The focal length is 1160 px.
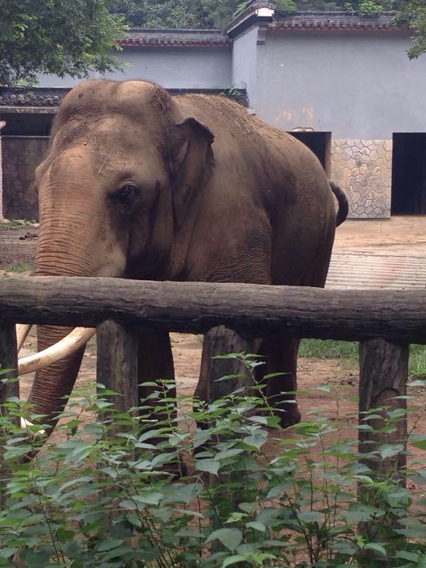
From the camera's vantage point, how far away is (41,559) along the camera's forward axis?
8.59 ft

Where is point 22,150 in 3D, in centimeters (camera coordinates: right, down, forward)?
(-401, -279, 2433)

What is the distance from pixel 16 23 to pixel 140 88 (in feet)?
31.6

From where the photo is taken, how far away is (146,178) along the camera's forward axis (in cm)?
514

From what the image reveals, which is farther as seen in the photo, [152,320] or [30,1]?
[30,1]

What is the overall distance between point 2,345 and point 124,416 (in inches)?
28.9

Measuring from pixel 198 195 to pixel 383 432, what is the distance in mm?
2837

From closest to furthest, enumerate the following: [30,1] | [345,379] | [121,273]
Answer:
[121,273]
[345,379]
[30,1]

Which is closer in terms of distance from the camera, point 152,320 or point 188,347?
point 152,320

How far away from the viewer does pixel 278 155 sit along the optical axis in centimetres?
640

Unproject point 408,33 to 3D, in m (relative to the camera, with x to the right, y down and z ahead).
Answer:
(4.28, -5.48, 25.71)

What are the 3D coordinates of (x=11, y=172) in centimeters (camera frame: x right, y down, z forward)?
(-425, -234, 2438)

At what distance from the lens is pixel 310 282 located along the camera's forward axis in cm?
703

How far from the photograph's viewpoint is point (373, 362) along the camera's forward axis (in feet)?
9.66

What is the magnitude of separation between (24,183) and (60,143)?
19.5m

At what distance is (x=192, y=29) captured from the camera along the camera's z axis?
94.4ft

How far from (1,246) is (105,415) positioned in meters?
14.1

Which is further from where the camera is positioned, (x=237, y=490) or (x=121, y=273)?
(x=121, y=273)

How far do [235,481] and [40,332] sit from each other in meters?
1.94

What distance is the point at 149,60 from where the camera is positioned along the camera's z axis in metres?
28.0

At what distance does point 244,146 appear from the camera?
19.9 ft

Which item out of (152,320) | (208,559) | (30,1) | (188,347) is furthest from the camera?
(30,1)

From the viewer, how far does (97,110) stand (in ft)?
17.2
